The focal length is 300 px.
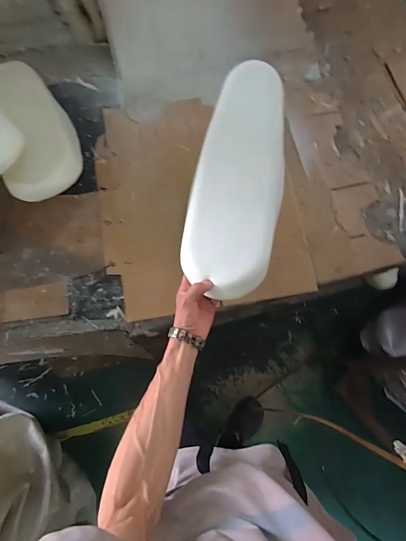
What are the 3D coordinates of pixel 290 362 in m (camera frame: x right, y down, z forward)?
(0.420, 0.442, 1.442)

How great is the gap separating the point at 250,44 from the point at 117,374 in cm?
137.6

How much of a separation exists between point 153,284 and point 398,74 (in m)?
1.15

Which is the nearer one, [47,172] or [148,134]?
[47,172]

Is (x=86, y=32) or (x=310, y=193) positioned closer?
(x=310, y=193)

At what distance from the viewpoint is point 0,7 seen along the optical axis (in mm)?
805

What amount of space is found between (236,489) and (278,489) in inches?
2.11

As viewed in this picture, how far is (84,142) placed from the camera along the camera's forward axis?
2.746 ft

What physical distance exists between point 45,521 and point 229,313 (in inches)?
36.73

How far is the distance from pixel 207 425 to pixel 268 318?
56.0 centimetres

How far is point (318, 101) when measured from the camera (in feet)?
2.92

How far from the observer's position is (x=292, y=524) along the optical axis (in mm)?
362

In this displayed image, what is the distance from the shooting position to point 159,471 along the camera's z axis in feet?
1.29

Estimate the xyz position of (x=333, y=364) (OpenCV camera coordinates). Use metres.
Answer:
(0.614, 0.440, 1.417)

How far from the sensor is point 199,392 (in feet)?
4.52

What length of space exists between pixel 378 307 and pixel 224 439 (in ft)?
2.96

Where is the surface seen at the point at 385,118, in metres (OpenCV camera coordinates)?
(0.581, -0.483, 0.959)

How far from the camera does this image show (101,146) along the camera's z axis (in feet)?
2.75

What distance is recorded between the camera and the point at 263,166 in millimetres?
559

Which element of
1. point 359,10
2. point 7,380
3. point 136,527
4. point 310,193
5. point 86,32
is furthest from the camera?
point 7,380

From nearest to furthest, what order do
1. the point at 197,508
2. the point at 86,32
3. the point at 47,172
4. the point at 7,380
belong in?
the point at 197,508
the point at 47,172
the point at 86,32
the point at 7,380

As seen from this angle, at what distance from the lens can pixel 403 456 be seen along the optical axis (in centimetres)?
28.5

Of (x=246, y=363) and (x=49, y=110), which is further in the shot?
(x=246, y=363)
